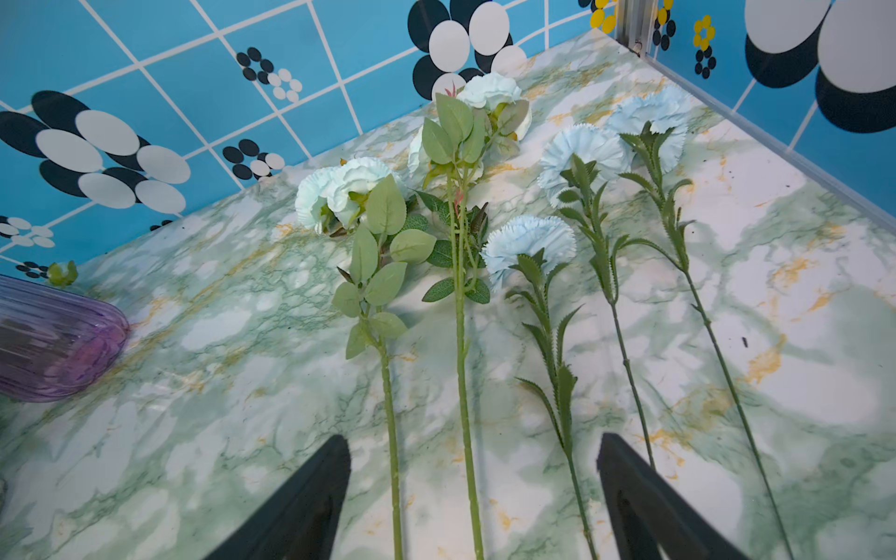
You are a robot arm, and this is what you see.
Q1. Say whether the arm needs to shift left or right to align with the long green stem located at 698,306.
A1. right

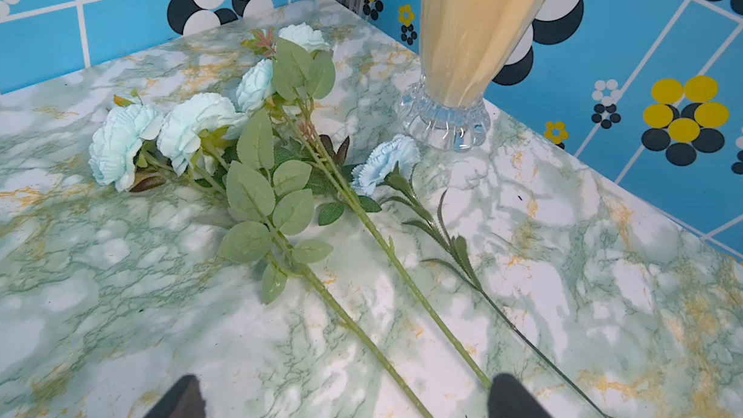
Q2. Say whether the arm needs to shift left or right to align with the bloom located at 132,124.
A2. left

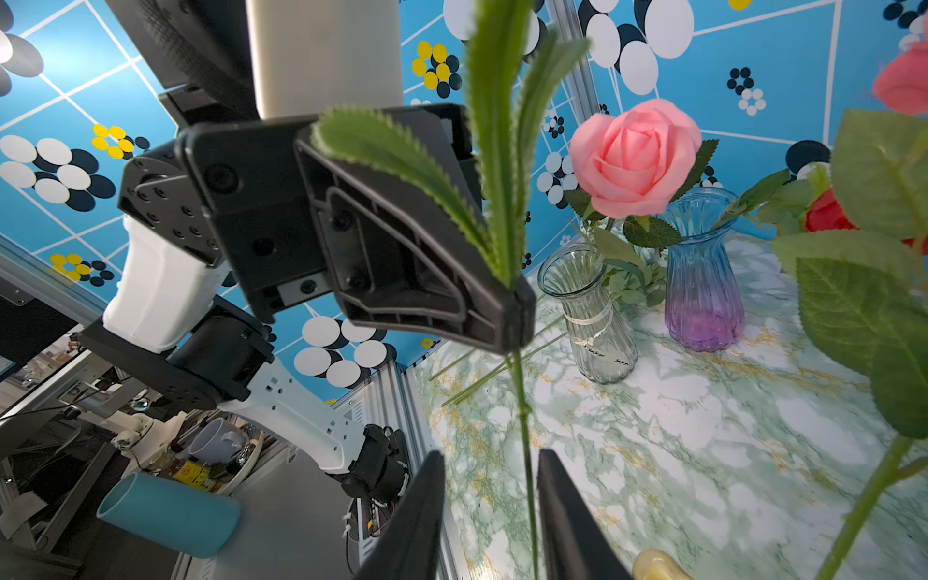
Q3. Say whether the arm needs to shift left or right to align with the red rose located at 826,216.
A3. right

